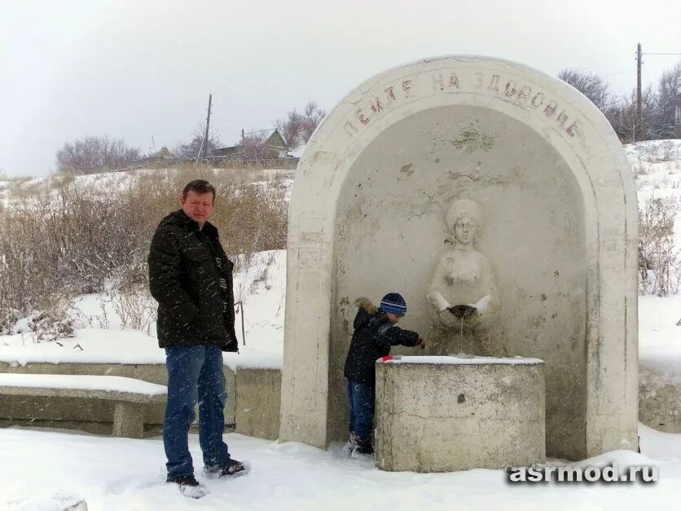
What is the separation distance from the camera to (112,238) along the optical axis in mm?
11969

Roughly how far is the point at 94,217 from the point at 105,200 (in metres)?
1.03

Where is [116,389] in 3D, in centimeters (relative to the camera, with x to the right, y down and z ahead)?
(-180, 108, 517)

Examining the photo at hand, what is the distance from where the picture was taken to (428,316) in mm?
6062

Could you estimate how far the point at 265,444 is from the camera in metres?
5.25

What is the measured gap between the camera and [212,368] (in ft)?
12.9

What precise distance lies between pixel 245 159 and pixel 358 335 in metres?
23.3

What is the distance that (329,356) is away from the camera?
5387 millimetres

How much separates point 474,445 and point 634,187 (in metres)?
2.38

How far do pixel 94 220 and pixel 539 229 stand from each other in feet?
29.1

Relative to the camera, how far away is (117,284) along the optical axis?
1123 cm

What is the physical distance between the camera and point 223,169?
19.4 metres

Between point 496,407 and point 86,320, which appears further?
point 86,320

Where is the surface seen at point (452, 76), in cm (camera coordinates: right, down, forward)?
(93, -149, 532)

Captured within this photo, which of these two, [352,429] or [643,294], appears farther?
[643,294]

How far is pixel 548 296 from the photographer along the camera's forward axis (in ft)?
19.0

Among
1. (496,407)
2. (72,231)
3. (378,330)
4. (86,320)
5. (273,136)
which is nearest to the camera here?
(496,407)

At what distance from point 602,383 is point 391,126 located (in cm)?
264

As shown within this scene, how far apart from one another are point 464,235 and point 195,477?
124 inches

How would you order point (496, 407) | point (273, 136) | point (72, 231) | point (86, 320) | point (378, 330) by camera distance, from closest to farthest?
point (496, 407) < point (378, 330) < point (86, 320) < point (72, 231) < point (273, 136)

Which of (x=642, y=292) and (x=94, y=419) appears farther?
(x=642, y=292)

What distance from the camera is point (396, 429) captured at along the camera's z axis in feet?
14.2

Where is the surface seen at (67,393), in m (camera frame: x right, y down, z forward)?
(-2.22, 1.12, 5.20)
